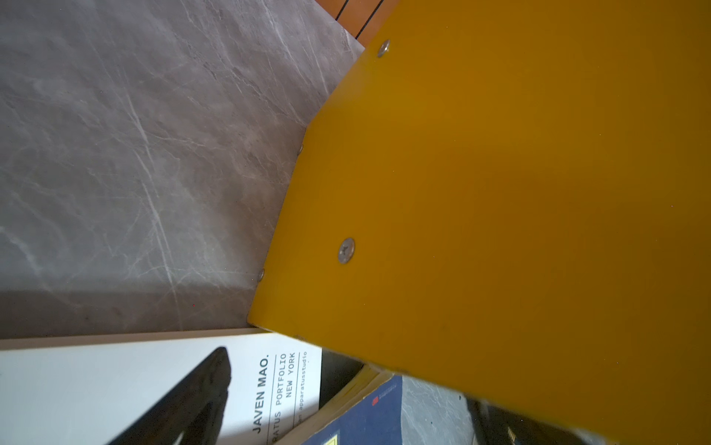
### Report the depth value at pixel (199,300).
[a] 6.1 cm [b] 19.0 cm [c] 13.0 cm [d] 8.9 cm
b

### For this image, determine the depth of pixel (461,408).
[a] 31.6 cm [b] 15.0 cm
a

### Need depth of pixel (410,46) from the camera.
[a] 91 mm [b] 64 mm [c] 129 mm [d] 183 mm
c

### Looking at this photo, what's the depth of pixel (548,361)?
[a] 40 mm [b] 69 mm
a

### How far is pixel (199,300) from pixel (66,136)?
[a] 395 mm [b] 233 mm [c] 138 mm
c

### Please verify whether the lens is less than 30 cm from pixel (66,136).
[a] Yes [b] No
a

